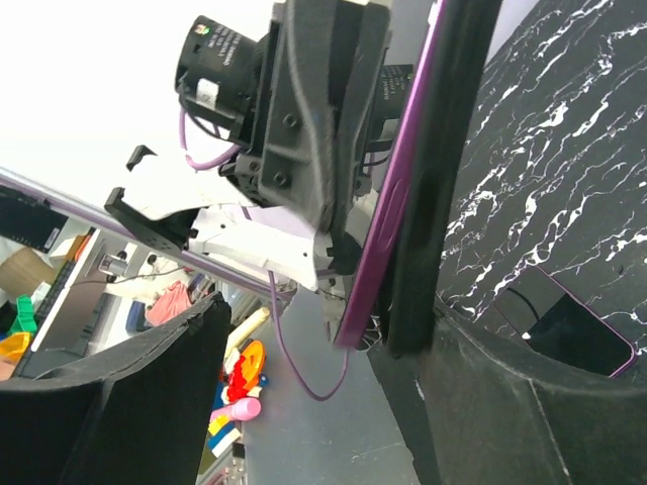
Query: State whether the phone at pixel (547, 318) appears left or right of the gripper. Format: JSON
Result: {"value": "right"}
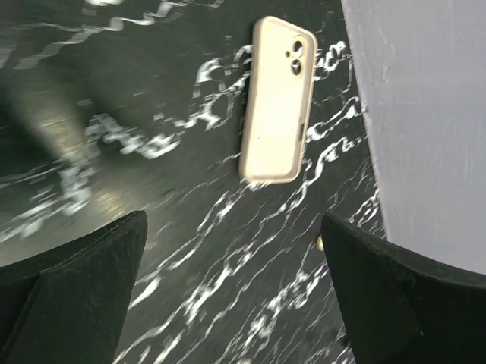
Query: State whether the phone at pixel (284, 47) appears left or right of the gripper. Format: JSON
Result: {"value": "right"}
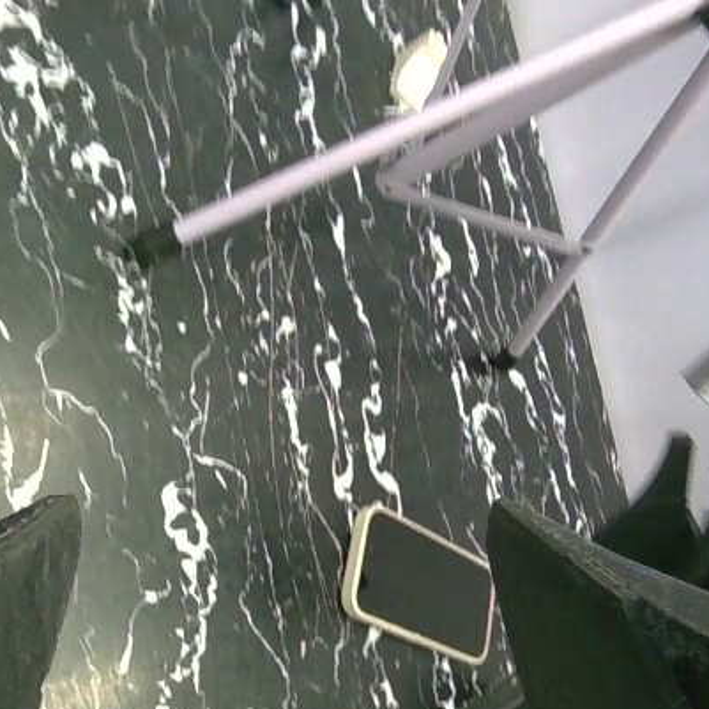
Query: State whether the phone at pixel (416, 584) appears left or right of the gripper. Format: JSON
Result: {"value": "right"}
